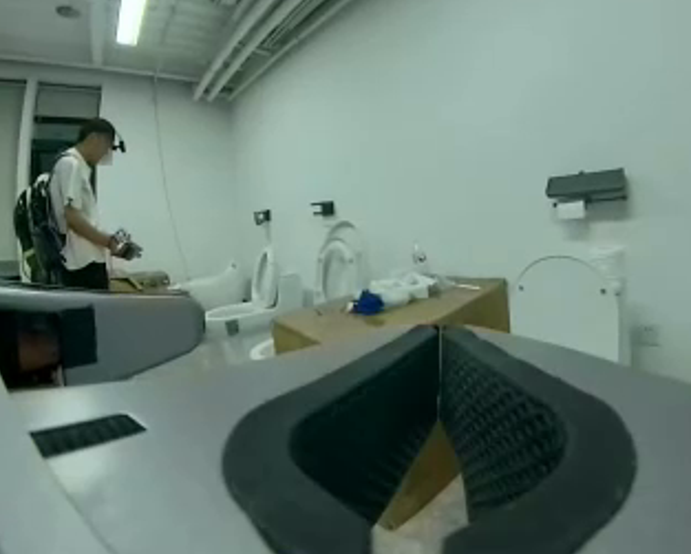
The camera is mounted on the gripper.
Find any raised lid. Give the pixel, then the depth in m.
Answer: (570, 301), 0.90 meters
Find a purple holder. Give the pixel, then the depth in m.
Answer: no purple holder visible
